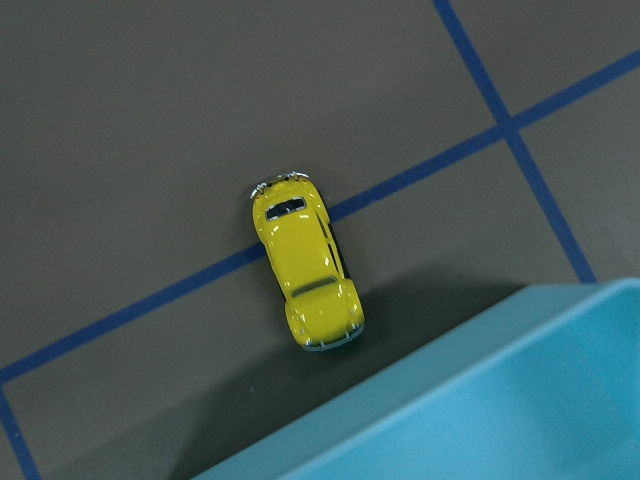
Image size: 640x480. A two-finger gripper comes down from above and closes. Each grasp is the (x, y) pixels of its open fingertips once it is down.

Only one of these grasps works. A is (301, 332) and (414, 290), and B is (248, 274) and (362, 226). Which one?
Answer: B

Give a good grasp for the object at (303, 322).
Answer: [[261, 275], [354, 242]]

